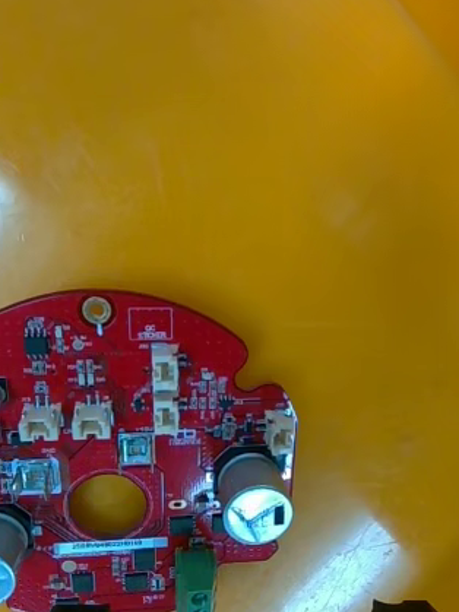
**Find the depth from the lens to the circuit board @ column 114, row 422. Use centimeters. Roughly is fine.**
13

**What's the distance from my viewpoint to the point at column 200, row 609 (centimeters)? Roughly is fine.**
13

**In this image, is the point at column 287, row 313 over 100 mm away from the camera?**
yep

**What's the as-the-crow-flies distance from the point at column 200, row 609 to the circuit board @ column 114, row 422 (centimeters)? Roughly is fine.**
5

